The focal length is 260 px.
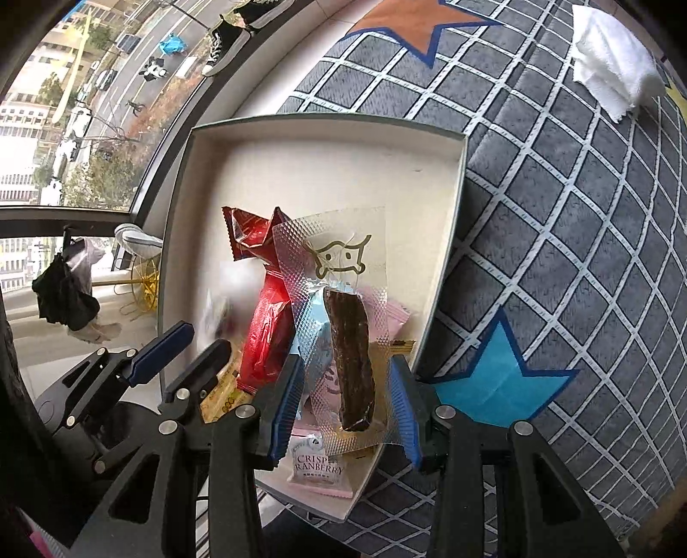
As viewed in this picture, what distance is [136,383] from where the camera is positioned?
0.108 metres

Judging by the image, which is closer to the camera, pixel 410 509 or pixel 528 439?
pixel 528 439

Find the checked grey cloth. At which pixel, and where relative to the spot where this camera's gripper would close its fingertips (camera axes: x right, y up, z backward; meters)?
(557, 214), offset (0.132, 0.086, 0.008)

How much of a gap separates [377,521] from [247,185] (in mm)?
319

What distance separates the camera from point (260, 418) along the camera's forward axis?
2.88 inches

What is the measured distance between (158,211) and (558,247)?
4.000 ft

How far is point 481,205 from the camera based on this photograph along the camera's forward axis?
0.454ft

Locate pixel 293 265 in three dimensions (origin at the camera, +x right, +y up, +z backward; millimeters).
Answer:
(-22, 12, -109)

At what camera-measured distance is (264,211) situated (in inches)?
7.18

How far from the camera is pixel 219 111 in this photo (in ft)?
2.481

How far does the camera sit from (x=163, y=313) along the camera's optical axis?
208mm

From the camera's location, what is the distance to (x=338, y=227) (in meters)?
0.108

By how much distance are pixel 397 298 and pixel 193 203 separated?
0.636ft

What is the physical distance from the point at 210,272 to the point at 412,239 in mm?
163

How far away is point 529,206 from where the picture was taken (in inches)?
5.03

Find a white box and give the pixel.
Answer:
(446, 241)

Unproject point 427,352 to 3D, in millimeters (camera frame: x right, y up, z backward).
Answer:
(51, -37, -157)

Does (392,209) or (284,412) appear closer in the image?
(284,412)

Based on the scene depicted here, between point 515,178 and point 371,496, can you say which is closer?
point 515,178

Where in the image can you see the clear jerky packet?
(348,339)
